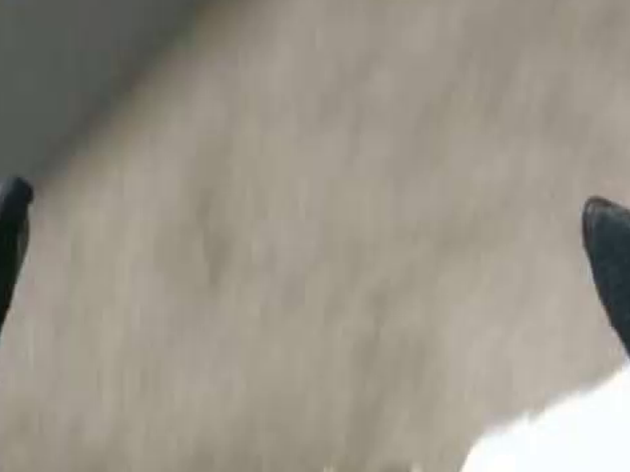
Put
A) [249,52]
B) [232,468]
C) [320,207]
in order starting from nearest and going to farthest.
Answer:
[232,468], [320,207], [249,52]

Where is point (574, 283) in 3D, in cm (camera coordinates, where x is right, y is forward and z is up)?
(15.6, 40.3, -2.1)

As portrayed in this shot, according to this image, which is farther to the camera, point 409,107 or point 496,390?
point 409,107

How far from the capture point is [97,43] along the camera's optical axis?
2.098 feet

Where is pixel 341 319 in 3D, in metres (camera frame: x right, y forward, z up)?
(0.016, 0.414, -0.040)

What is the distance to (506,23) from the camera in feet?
1.87

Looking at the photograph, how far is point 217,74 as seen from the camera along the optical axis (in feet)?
1.97

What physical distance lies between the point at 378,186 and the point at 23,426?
0.28 m

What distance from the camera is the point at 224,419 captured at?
0.39m

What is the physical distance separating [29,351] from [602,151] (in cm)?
41.7

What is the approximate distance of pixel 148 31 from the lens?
69.4cm

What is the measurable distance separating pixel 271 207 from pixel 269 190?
0.01m

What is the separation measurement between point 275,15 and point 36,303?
31.3cm

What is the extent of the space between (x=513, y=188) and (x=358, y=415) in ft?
0.56

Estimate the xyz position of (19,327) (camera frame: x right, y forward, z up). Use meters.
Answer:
(-0.221, 0.466, -0.051)

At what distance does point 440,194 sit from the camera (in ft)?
1.52

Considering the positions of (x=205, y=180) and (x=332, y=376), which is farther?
(x=205, y=180)

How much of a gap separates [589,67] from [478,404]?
255mm

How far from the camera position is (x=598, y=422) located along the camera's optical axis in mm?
331

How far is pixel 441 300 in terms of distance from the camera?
1.346ft

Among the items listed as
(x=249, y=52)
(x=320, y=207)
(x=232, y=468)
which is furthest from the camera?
(x=249, y=52)

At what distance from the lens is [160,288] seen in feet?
1.50
